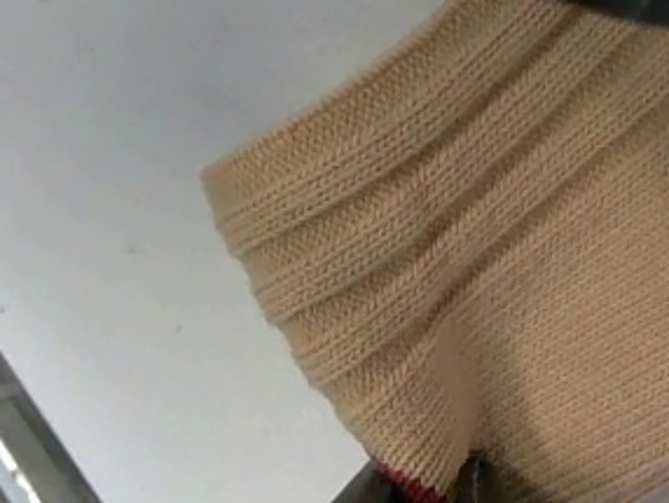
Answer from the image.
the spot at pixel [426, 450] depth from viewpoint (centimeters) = 13.1
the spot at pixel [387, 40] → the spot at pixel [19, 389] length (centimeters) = 13.3
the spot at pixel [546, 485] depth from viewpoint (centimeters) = 13.9
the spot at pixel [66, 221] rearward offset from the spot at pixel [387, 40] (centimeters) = 5.2
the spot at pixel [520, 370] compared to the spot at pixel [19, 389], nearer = spot at pixel [520, 370]
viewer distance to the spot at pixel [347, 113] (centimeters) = 14.6
